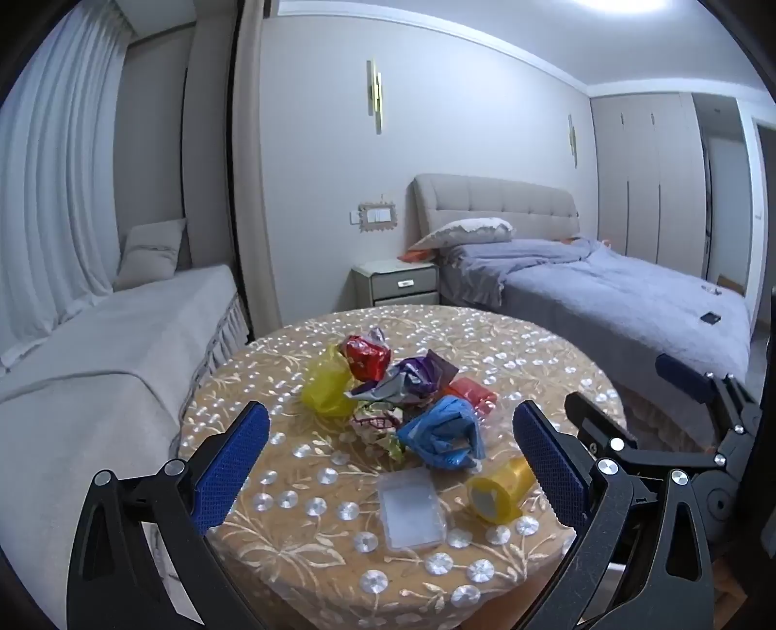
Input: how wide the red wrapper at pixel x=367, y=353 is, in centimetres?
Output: 5.7 cm.
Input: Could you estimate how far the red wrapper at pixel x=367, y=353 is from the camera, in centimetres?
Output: 39.1 cm.
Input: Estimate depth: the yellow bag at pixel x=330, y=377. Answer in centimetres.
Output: 40.1 cm.
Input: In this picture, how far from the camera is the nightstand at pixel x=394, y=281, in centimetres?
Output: 183.3 cm.
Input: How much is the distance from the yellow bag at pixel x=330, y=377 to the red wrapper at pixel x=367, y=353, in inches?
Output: 2.5 in.
